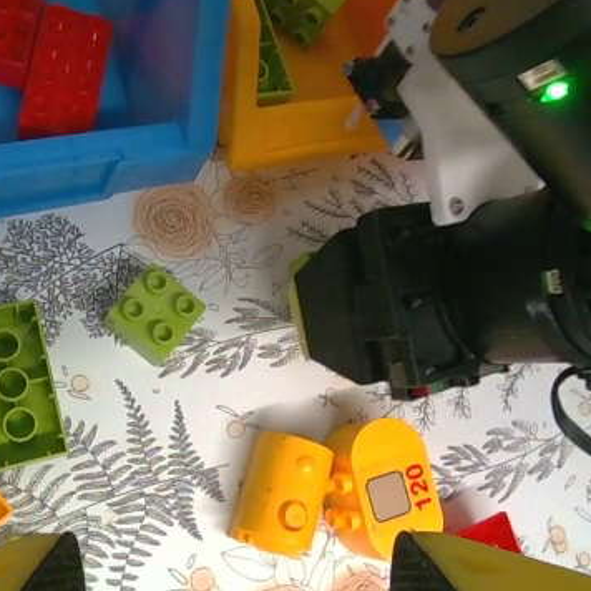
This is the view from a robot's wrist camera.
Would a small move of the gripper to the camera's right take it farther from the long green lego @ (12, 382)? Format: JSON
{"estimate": "yes"}

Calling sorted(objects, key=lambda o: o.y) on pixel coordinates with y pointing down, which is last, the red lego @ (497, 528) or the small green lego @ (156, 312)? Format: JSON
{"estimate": "the red lego"}

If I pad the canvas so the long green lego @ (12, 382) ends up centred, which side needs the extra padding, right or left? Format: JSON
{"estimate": "left"}

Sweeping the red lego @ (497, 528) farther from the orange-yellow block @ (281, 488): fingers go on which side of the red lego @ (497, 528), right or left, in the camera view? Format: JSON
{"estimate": "left"}

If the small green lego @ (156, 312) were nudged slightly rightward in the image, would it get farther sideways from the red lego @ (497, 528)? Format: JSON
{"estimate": "no"}

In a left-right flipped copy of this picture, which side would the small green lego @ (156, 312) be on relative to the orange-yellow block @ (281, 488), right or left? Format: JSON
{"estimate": "right"}

